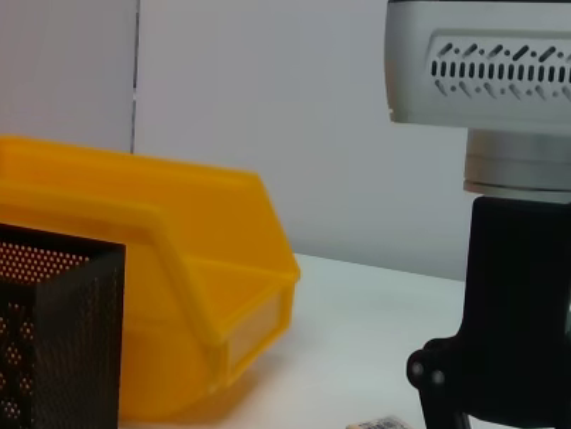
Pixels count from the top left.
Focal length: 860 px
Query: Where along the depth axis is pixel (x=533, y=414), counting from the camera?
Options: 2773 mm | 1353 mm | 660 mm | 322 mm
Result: 322 mm
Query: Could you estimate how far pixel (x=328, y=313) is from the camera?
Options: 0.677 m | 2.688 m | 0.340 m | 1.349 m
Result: 0.677 m
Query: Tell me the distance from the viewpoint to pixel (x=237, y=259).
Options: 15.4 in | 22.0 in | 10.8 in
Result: 22.0 in
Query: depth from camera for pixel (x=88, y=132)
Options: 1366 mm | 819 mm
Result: 819 mm
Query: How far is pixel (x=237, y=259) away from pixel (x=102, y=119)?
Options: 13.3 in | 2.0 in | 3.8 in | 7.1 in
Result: 13.3 in
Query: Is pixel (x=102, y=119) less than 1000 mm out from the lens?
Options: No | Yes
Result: Yes
